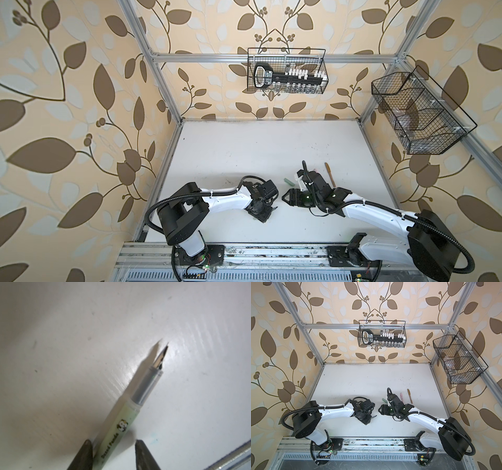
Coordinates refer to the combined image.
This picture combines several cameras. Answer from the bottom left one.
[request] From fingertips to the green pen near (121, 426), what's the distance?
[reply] It measures 0.8 in.
